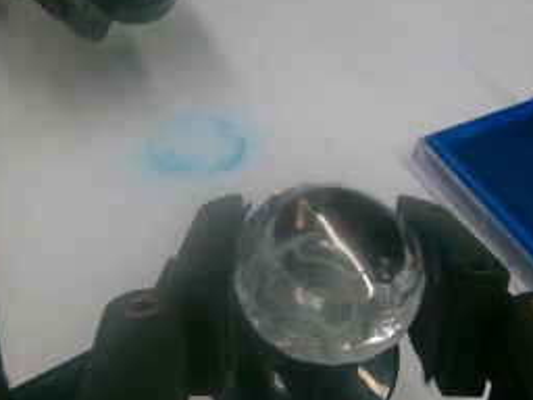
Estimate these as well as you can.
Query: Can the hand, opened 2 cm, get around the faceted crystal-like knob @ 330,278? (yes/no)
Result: No.
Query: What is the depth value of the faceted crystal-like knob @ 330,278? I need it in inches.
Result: The faceted crystal-like knob @ 330,278 sits about 3.3 in away.
